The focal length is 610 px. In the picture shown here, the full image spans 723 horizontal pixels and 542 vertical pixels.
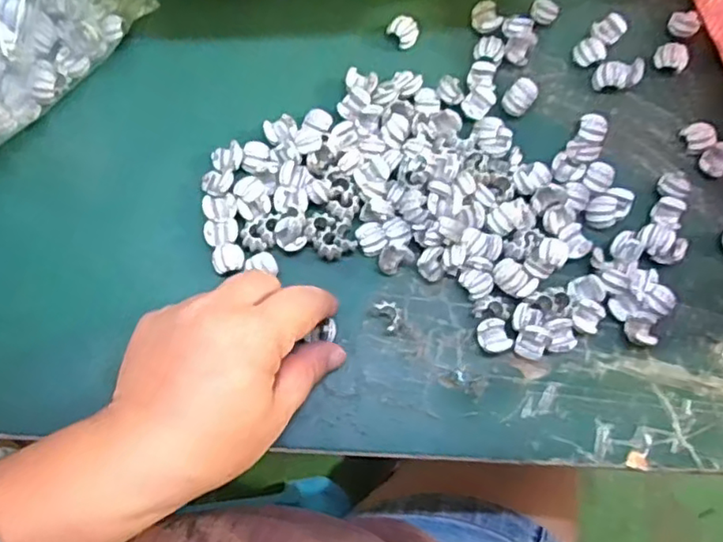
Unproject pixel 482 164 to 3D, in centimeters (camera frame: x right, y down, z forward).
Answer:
(6.1, -5.4, 33.8)

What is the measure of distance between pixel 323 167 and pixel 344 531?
0.623 ft

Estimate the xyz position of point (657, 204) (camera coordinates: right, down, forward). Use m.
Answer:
(0.152, -0.033, 0.352)

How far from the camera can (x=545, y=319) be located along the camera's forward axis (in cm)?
31.9

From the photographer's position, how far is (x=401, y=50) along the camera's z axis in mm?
365

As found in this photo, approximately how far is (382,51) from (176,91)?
0.389 feet

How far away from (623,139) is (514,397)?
16.2cm

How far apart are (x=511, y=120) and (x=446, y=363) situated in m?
0.141

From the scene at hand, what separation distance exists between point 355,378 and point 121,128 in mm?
186

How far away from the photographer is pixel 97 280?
30.4 centimetres

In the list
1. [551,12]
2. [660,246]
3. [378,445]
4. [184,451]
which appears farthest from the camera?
[551,12]

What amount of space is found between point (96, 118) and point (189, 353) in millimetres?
168

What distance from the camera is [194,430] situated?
226 millimetres

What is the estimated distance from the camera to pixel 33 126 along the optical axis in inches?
12.50

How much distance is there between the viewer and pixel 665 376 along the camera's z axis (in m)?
0.328

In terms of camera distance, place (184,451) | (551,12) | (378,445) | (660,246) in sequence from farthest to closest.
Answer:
(551,12) > (660,246) > (378,445) > (184,451)

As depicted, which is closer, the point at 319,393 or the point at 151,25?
the point at 319,393

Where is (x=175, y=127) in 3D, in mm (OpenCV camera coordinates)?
(-103, -79, 334)

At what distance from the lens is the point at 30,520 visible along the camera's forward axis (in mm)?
209

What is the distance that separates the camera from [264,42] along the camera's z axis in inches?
14.15

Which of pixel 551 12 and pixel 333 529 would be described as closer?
pixel 333 529

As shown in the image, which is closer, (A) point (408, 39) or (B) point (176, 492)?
(B) point (176, 492)

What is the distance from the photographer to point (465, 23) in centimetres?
37.6
